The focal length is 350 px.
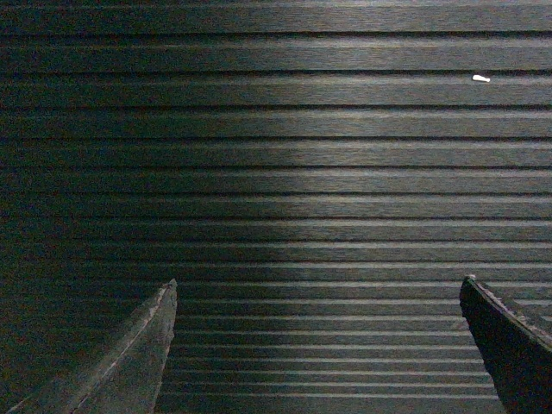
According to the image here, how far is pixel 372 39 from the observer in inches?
8.91

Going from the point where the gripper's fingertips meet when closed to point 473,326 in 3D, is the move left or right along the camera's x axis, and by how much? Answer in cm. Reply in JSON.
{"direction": "right", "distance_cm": 4.1}

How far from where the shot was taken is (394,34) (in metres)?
0.225

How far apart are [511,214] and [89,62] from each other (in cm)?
34.4

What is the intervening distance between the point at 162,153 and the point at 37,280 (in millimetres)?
192

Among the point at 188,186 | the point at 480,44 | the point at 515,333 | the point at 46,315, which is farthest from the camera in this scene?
the point at 46,315

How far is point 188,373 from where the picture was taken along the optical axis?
395 millimetres

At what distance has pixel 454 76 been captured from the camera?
0.237 metres

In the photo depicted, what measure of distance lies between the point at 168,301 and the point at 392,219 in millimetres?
241

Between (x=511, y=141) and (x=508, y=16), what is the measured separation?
8.6cm

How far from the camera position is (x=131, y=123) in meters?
0.254

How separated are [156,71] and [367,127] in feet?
0.502

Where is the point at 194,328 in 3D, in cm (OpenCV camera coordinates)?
(-9.2, 11.9, 35.9)

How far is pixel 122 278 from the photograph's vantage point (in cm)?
32.4

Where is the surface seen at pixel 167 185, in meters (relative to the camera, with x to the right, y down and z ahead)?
(-0.093, -0.023, 0.279)

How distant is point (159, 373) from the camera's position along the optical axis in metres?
0.090

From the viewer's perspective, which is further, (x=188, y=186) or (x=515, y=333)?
(x=188, y=186)

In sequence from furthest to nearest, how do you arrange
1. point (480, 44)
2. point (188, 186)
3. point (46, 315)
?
point (46, 315), point (188, 186), point (480, 44)

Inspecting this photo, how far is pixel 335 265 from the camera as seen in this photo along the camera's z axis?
0.319 meters

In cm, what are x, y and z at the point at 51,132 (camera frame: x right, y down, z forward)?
(-17.5, -6.2, 26.0)

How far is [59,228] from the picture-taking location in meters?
0.302

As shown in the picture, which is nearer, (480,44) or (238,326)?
(480,44)

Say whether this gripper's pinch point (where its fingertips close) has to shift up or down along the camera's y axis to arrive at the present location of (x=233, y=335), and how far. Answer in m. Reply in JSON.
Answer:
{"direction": "down", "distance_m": 0.104}

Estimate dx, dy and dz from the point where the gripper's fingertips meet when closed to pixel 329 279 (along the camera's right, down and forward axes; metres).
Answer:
(0.035, 0.039, 0.225)

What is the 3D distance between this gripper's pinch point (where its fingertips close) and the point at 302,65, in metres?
0.180
